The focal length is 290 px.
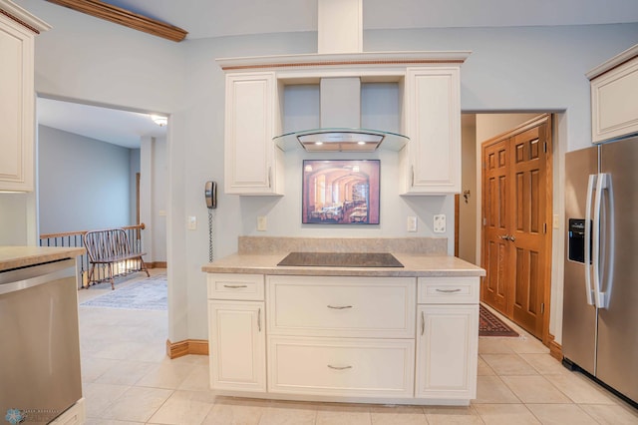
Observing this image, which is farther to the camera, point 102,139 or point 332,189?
point 102,139

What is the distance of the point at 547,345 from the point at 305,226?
2.49m

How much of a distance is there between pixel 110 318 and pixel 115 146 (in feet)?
17.6

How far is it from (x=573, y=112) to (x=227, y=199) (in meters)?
3.04

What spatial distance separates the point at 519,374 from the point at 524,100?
2234 millimetres

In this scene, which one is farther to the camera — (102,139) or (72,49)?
(102,139)

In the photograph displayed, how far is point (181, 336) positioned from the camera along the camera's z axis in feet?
8.43

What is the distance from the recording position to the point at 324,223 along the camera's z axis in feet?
8.06

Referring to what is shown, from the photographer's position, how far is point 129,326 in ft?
10.4

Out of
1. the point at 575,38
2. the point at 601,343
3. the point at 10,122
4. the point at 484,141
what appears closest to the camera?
the point at 10,122

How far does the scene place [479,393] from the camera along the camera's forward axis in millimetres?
2035

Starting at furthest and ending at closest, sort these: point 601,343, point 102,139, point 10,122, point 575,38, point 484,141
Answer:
1. point 102,139
2. point 484,141
3. point 575,38
4. point 601,343
5. point 10,122

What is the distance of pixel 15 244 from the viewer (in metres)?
1.97

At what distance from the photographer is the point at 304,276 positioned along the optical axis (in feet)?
6.07

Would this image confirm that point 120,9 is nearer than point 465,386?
No

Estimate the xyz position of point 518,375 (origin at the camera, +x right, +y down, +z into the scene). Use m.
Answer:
(1.57, 1.28, 2.25)

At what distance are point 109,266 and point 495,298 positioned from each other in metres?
5.96

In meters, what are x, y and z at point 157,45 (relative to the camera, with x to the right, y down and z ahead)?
(-1.39, -1.43, 2.46)

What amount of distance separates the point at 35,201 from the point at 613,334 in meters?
4.12

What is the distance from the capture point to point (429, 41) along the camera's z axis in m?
2.42

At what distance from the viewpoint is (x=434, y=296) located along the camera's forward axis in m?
1.81

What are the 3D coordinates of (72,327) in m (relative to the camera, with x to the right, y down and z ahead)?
(-1.43, 0.67, 1.66)

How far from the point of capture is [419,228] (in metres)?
2.41
